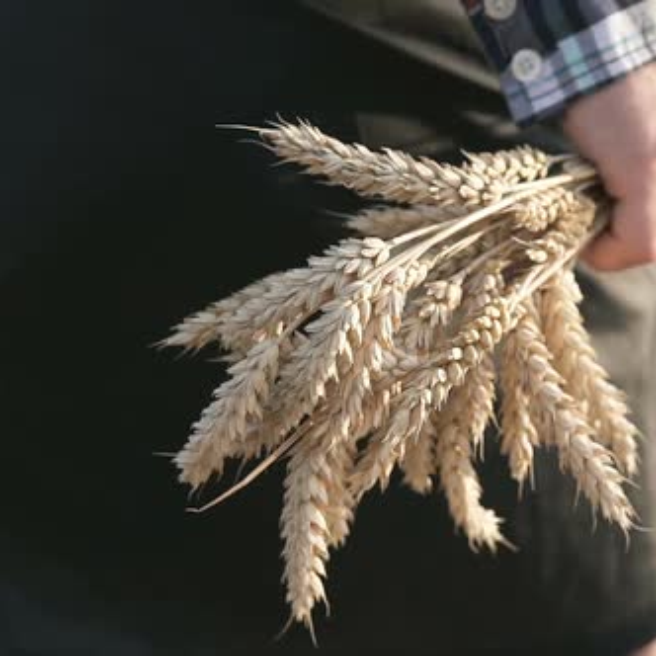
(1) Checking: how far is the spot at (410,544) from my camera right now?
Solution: 0.981 meters
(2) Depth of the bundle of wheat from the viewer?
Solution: 0.818 meters
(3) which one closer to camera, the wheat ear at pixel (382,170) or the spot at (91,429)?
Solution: The wheat ear at pixel (382,170)
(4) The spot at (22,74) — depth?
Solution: 0.888 meters
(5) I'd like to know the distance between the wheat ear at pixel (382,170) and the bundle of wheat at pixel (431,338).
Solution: 0.071 meters
